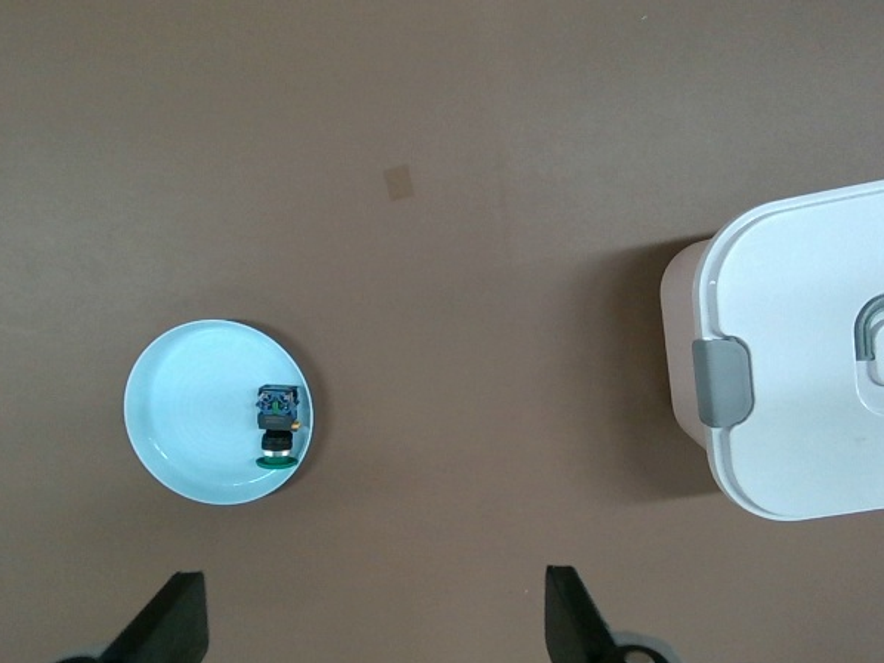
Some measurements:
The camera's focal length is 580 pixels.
> lateral delta fingertips to the container seen at (810, 372)
Give it in meters. Leave out the unit. Positive means right.
0.284
> Distance of the container seen at (810, 372) from the lens, in meters? Leave out the unit.
0.394
> Up or down, and how much, to bring the fingers in line with the container seen at (810, 372) in the wrist camera picture, in meters? Leave out the unit. Use signs: + is up.
0.035
